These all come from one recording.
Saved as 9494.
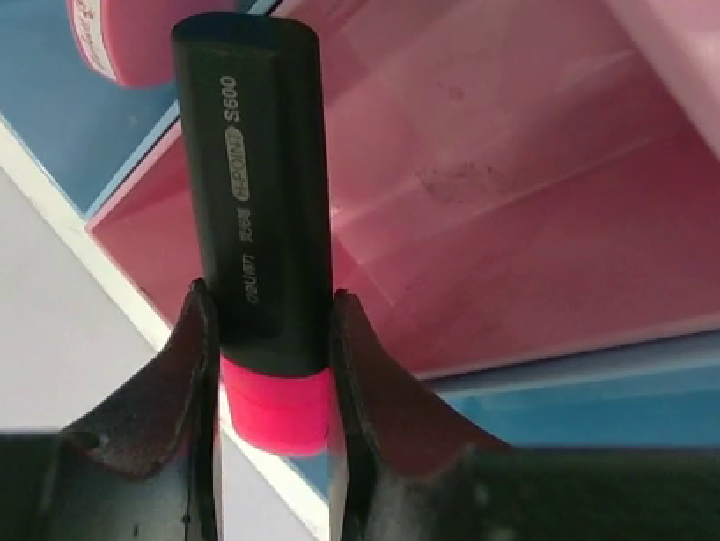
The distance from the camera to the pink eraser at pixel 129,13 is 6.2 inches.
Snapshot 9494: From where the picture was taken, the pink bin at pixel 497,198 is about 7.8 inches away.
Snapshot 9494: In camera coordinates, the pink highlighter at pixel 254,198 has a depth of 4.7 inches.
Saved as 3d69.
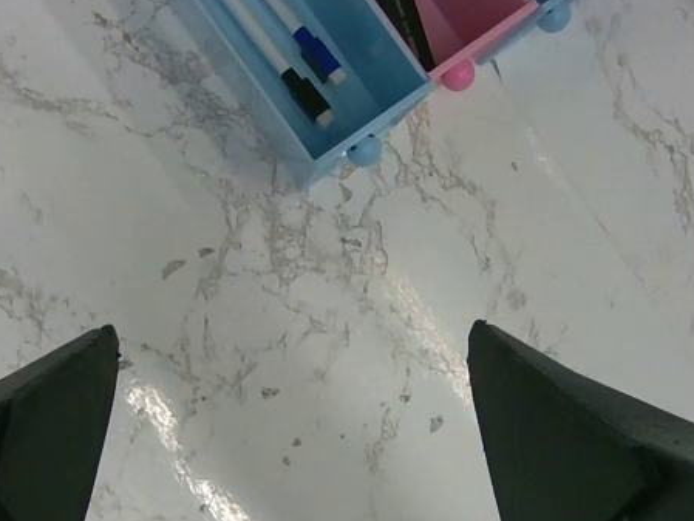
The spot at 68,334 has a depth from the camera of 12.9 inches.
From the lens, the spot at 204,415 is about 13.5 inches away.
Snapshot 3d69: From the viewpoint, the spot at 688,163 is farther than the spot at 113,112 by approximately 3.5 inches.
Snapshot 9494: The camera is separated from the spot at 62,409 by 15.7 inches.
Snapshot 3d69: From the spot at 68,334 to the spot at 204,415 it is 3.5 inches.
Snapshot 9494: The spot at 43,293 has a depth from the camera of 15.9 inches.
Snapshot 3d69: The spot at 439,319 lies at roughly 15.0 inches from the camera.
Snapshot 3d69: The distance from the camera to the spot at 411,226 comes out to 15.0 inches.
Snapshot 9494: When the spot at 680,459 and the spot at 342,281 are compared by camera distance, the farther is the spot at 342,281.
